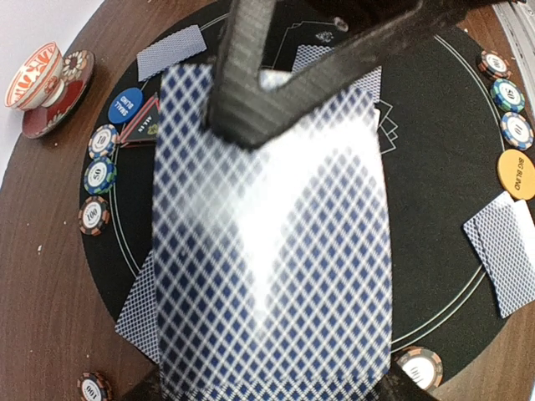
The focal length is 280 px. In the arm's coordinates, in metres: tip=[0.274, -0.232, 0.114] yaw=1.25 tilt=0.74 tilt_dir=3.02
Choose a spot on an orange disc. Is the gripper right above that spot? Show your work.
Orange disc: pixel (515, 166)
Going straight down, the gripper lands at: (277, 354)
Error right in the image ~ 0.198 m
Error up in the image ~ 0.115 m
Image right, in the arm's axes = (cos(yaw), sin(yaw)) = (cos(1.25), sin(1.25)) = (0.315, 0.949)
Image up, in the arm's axes = (-sin(yaw), cos(yaw)) = (-0.949, 0.315)
Move = error right * image right + error up * image up = 0.198 * (0.315, 0.949) + 0.115 * (-0.949, 0.315) = (-0.047, 0.224) m
Target = tip + move = (0.274, -0.232) + (-0.047, 0.224) = (0.227, -0.008) m
Distance to move = sqrt((-0.047)**2 + 0.224**2) = 0.229 m
Lined up (within 0.02 m)? 0.229 >= 0.02, so no
